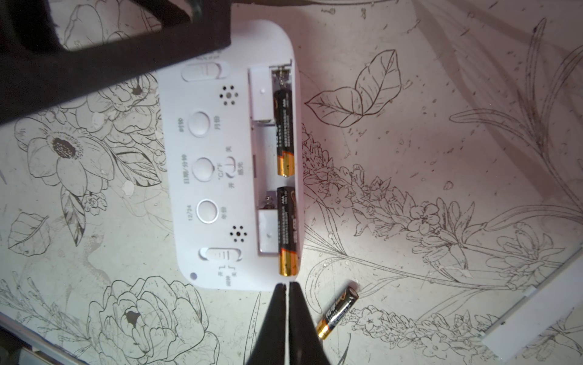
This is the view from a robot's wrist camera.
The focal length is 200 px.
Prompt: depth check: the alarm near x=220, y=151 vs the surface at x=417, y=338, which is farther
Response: surface at x=417, y=338

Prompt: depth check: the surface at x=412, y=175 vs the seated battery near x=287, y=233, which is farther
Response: surface at x=412, y=175

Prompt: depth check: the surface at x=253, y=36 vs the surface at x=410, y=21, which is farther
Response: surface at x=410, y=21

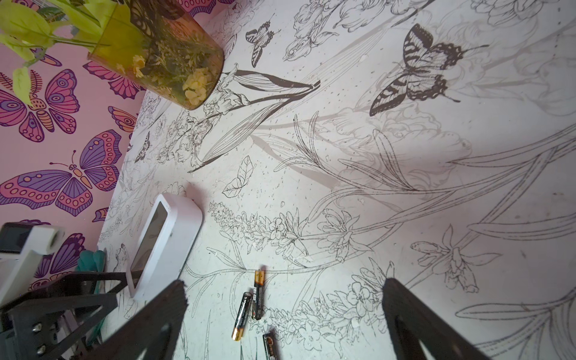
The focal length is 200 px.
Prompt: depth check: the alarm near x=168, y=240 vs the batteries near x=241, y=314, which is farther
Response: alarm

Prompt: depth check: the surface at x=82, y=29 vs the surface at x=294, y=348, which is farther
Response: surface at x=82, y=29

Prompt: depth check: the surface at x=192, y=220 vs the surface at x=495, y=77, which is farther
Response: surface at x=192, y=220

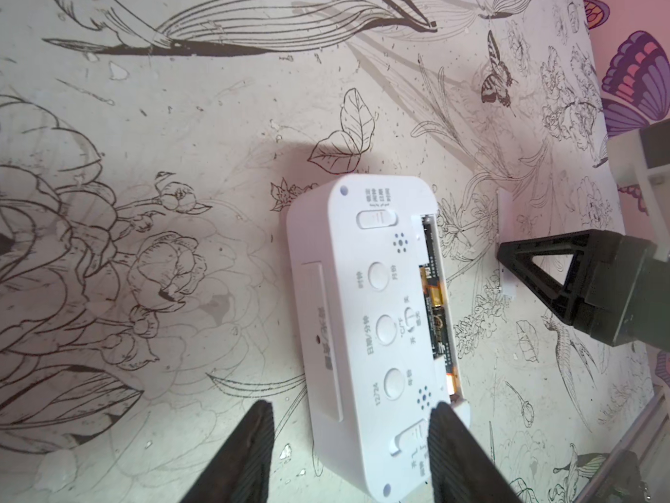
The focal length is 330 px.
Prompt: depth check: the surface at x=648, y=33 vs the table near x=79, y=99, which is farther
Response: surface at x=648, y=33

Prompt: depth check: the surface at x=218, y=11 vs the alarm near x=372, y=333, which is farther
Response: surface at x=218, y=11

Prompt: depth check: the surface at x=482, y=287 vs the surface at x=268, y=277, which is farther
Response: surface at x=482, y=287

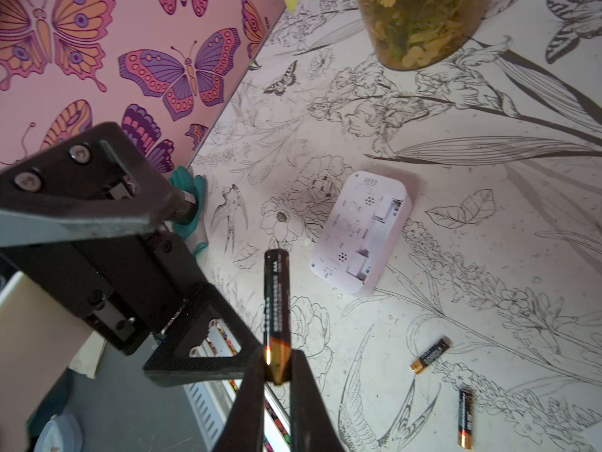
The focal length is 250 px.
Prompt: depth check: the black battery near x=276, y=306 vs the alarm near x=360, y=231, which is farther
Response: alarm

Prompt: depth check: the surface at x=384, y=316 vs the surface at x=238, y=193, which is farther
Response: surface at x=238, y=193

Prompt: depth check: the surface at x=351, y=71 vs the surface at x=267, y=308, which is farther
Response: surface at x=351, y=71

